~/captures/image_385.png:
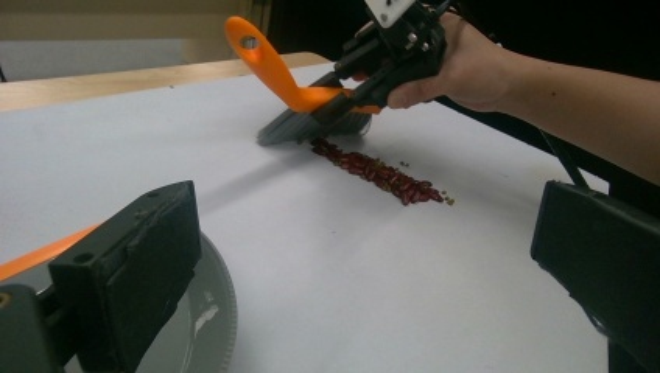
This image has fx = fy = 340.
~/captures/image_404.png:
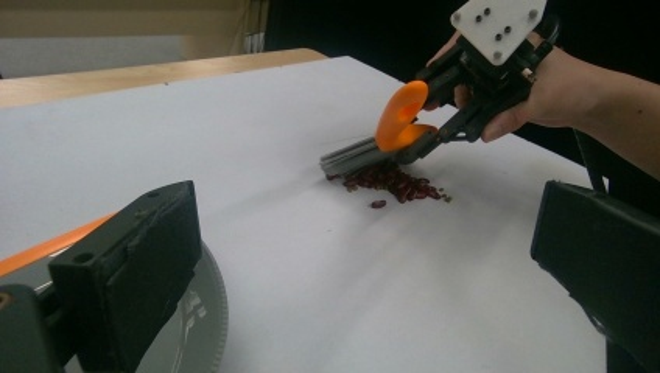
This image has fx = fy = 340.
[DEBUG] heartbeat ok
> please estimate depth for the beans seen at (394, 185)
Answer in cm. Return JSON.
{"value_cm": 34.2}
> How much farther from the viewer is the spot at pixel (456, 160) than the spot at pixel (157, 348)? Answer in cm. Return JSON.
{"value_cm": 25.7}
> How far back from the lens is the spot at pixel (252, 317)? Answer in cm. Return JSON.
{"value_cm": 19.6}
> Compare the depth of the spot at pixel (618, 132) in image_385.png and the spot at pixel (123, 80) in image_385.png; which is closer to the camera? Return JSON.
{"value": "spot at pixel (618, 132) in image_385.png"}
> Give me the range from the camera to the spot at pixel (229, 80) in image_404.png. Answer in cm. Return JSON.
{"value_cm": 46.1}
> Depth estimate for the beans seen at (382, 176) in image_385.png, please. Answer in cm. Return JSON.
{"value_cm": 35.9}
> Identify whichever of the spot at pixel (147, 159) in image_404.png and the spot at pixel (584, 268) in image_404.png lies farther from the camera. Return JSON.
{"value": "spot at pixel (147, 159) in image_404.png"}
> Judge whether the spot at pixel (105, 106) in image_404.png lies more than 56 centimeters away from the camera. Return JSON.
{"value": false}
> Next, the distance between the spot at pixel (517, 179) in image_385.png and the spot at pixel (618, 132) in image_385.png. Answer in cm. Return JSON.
{"value_cm": 14.6}
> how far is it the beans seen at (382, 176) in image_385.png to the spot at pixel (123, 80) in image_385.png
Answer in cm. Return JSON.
{"value_cm": 34.6}
